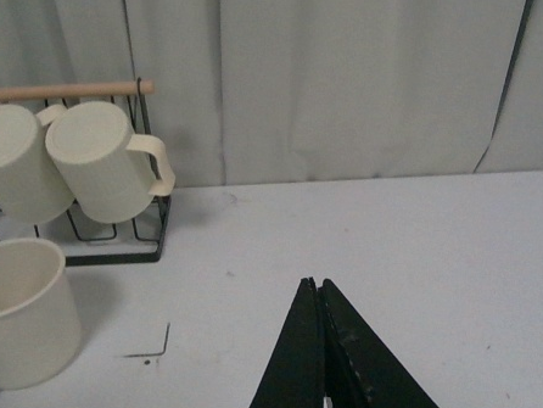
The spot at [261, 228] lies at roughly 0.57 m from the camera.
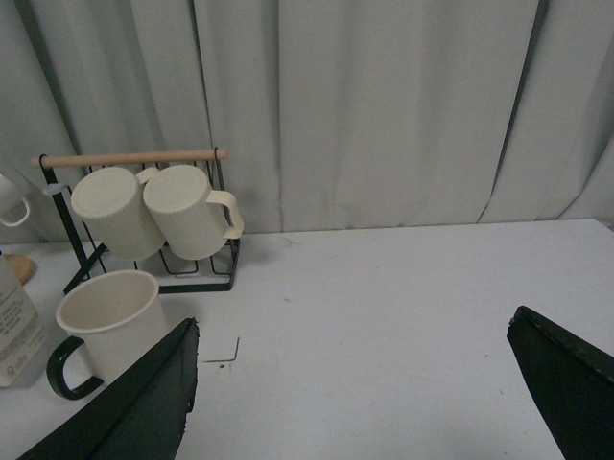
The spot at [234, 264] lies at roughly 0.56 m from the camera.
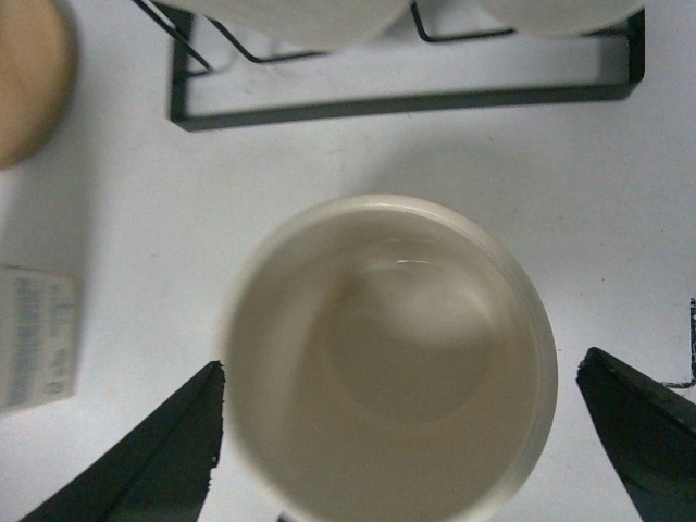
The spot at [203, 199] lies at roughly 0.24 m from the camera.
